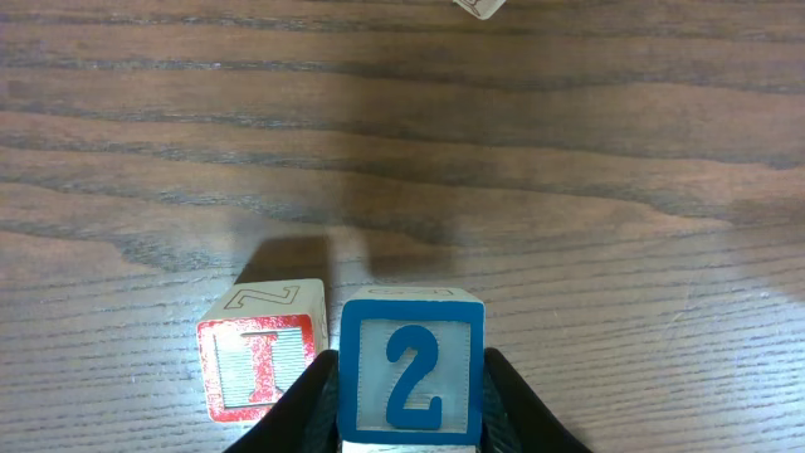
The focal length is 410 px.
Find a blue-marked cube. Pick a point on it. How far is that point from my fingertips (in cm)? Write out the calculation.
Where the fingertips would meet: pixel (401, 371), depth ≈ 9.5 cm
Blue-marked cube: pixel (411, 327), depth ≈ 8.2 cm
Forward = object depth − fingertip depth = 8.2 − 9.5 = -1.3 cm
Right of the fingertips ≈ 0.2 cm
Down from the fingertips ≈ -1.4 cm
Straight-line distance = √(forward² + right² + down²) = √((-1.3)² + 0.2² + (-1.4)²) = 1.9 cm
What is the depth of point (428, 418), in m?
0.081
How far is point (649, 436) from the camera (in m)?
0.161
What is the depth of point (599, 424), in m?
0.158
